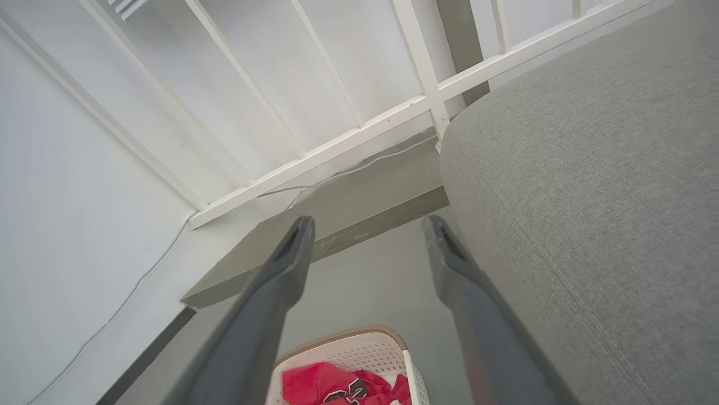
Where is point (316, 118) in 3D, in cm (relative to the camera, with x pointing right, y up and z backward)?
(-15.4, 29.7, -99.5)

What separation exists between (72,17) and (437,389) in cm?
119.5

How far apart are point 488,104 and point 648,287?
0.999 feet

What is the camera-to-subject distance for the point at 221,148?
80.3 cm

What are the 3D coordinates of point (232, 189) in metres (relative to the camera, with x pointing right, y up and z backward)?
(-0.454, 0.040, -0.985)

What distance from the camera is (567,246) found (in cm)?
21.1

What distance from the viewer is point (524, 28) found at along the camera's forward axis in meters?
0.71

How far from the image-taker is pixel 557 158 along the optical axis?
0.26 metres

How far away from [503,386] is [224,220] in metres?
1.06

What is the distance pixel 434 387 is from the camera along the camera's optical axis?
0.47 metres

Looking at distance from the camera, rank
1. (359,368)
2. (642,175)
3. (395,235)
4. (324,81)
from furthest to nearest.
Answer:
(324,81)
(395,235)
(359,368)
(642,175)

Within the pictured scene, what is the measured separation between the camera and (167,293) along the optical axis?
2.939ft

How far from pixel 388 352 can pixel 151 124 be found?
35.38 inches

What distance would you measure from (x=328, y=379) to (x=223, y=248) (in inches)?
27.77

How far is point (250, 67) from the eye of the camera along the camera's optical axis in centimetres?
88.2

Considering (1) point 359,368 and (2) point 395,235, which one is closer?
(1) point 359,368

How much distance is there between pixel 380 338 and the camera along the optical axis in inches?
17.19

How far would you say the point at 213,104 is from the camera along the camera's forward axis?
3.021 feet

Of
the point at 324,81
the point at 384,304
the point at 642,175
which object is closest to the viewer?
the point at 642,175

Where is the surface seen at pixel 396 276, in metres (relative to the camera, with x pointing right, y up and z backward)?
(0.092, -0.184, -0.673)

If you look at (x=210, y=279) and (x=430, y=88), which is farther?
(x=210, y=279)

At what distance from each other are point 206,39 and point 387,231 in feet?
2.61

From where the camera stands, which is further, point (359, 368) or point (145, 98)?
point (145, 98)
